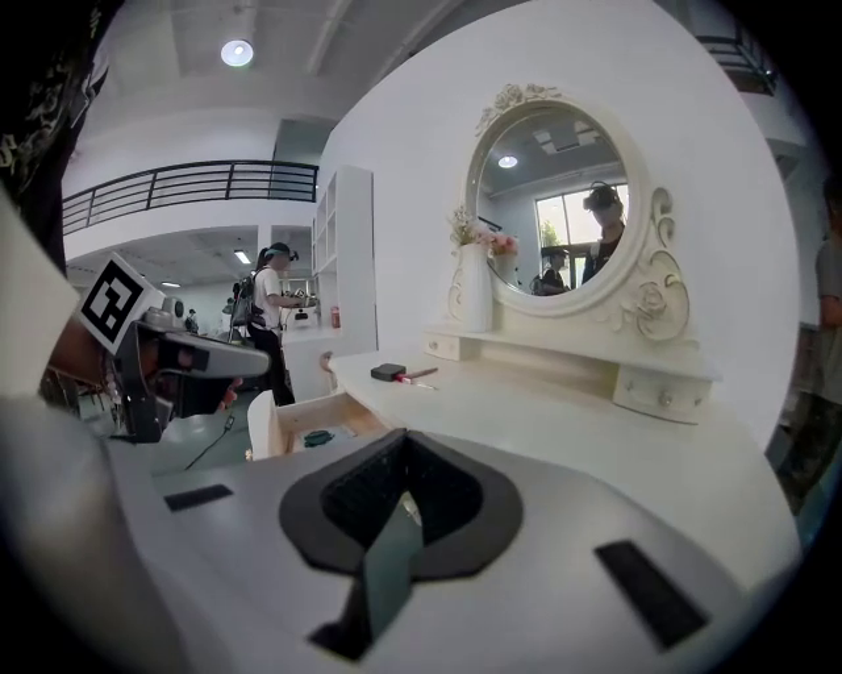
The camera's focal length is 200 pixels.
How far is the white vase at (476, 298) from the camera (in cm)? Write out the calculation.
Physical size ≈ 23.9 cm
Edges: (476, 244), (476, 332)
Size in pixels = 332 − 244 = 88 px
Depth = focal length × physical size / size in pixels = 200 × 23.9 / 88 = 54.3 cm
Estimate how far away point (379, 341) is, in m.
1.34
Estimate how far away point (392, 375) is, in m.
0.44
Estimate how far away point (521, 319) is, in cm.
50.1
